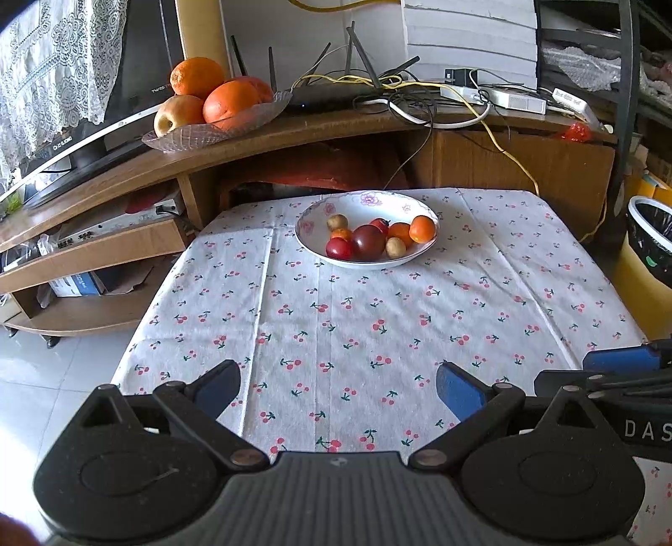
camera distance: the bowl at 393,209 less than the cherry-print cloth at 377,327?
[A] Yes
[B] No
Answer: [B] No
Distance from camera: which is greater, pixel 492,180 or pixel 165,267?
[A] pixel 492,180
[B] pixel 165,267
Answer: [B] pixel 165,267
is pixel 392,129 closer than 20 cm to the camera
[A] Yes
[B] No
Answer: [B] No
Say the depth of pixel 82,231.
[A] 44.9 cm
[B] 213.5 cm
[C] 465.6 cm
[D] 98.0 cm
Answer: [A] 44.9 cm
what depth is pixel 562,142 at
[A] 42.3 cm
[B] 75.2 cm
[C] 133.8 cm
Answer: [A] 42.3 cm
